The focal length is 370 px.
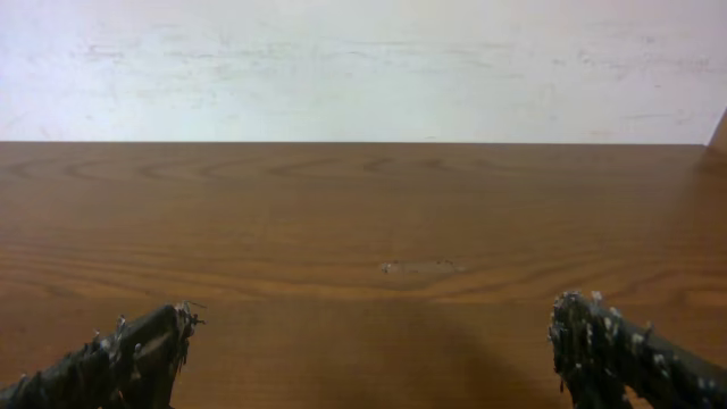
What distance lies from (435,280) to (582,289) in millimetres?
132

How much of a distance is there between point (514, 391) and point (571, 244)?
0.198 meters

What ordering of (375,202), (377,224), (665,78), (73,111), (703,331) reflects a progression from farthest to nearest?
(73,111), (665,78), (375,202), (377,224), (703,331)

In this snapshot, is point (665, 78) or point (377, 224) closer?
point (377, 224)

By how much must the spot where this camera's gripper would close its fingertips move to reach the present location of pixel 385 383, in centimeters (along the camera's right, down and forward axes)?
(1.8, 9.2, 16.3)

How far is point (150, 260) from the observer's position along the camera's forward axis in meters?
0.367

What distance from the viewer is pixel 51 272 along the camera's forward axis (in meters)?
0.353

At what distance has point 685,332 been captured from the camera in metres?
0.292

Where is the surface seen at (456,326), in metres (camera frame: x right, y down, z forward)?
(0.078, 0.101, 0.298)

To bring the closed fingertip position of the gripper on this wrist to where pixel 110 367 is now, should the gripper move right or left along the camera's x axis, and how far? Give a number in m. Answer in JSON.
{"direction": "left", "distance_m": 0.047}

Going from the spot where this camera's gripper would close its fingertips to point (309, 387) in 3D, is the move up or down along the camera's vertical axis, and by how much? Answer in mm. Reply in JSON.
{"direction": "down", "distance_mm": 94}

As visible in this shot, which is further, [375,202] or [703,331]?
[375,202]

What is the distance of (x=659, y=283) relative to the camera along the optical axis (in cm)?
33.7

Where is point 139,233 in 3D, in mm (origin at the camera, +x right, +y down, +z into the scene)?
(-244, 34, 405)

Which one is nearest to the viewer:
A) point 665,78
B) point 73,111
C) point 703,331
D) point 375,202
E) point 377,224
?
point 703,331

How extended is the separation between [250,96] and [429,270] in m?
0.404

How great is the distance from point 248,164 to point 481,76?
0.376m

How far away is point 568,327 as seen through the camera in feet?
0.284

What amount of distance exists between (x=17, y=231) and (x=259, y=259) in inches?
11.28

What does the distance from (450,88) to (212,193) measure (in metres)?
0.381

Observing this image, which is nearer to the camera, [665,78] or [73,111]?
[665,78]

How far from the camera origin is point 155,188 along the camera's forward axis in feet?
1.612

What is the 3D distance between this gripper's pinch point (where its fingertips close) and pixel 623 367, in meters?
0.056

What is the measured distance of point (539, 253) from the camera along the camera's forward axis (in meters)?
0.373

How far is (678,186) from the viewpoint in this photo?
0.487 metres

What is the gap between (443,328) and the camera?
0.970ft

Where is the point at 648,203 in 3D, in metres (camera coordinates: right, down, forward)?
(0.357, 0.002, 0.452)
